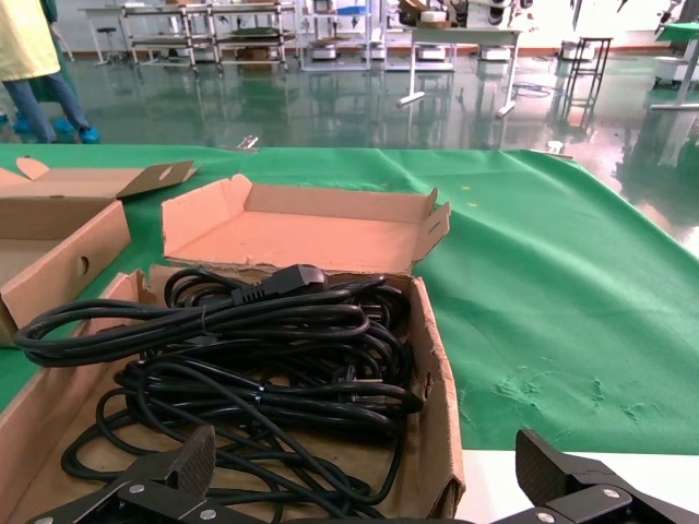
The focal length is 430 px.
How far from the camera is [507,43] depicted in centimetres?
276.2

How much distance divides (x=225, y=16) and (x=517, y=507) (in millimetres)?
5851

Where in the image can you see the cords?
[261,349]

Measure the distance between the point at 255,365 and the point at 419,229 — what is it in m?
0.24

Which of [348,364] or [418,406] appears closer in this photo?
[418,406]

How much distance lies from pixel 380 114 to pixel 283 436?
3491 millimetres

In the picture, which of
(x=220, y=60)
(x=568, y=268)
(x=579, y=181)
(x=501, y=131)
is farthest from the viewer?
(x=220, y=60)

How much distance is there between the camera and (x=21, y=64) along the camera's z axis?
2523mm

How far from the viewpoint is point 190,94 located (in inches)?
165.50

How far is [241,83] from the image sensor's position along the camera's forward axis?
4.48 meters

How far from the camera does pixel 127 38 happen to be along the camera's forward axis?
507.0 centimetres

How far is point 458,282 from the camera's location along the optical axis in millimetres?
407

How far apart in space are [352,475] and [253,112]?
3.77 m

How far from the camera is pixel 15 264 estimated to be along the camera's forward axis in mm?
445

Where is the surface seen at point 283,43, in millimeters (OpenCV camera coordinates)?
(-783, -2532, 4870)

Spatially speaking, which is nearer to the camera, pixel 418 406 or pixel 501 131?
pixel 418 406

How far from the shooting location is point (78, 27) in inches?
200.05

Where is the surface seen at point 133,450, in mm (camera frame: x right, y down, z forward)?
(-133, 114, 258)
